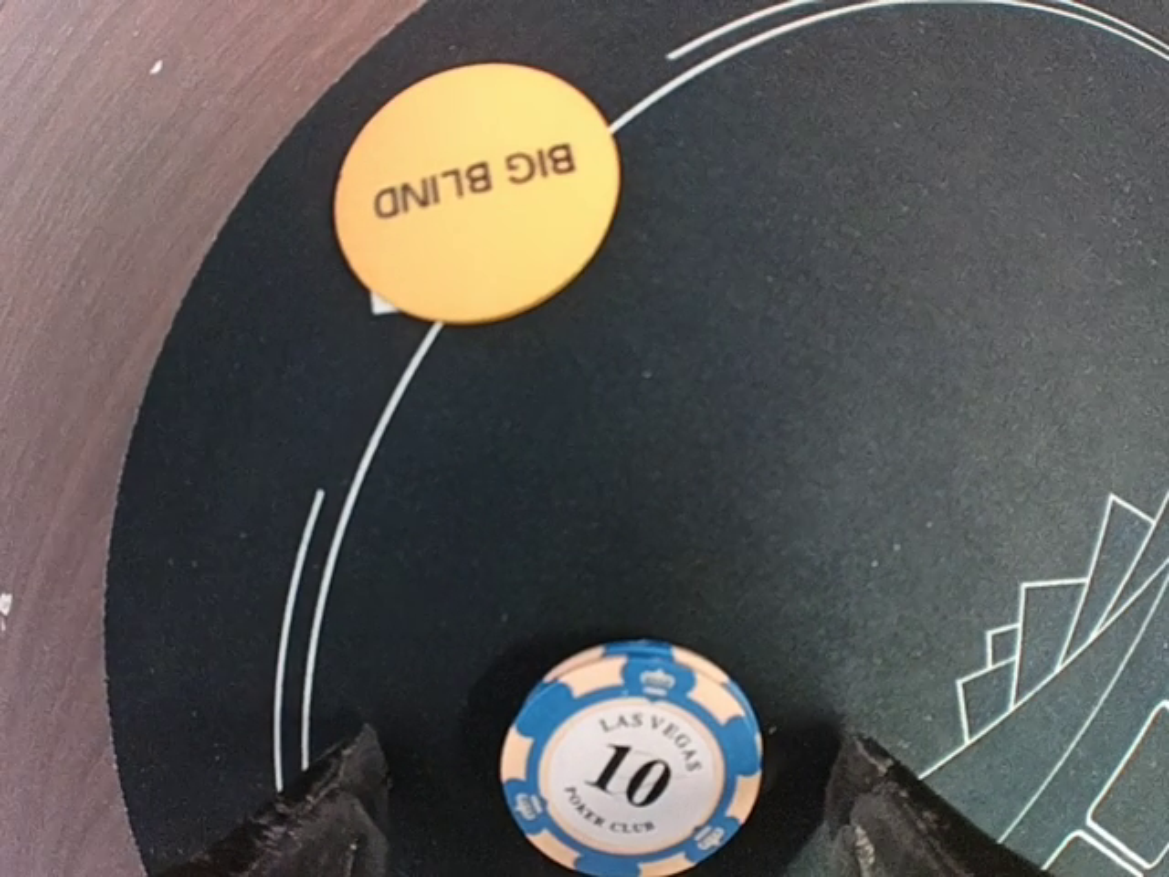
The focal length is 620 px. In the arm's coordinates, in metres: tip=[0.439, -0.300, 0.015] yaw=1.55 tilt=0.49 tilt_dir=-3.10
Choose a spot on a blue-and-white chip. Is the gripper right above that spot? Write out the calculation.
Blue-and-white chip: pixel (631, 766)
Going straight down, the gripper lands at: (606, 776)
Gap right in the image: about 0.004 m
Gap up in the image: about 0.006 m
Image right, in the arm's axes = (cos(yaw), sin(yaw)) = (cos(1.55), sin(1.55)) = (0.021, 1.000)
Image up, in the arm's axes = (-sin(yaw), cos(yaw)) = (-1.000, 0.021)
Move = gap right * image right + gap up * image up = 0.004 * (0.021, 1.000) + 0.006 * (-1.000, 0.021) = (-0.006, 0.004) m
New position = tip + move = (0.439, -0.300) + (-0.006, 0.004) = (0.433, -0.296) m
Distance to move = sqrt((-0.006)^2 + 0.004^2) = 0.007 m
Lined up (within 0.02 m)? 0.007 < 0.02, so yes
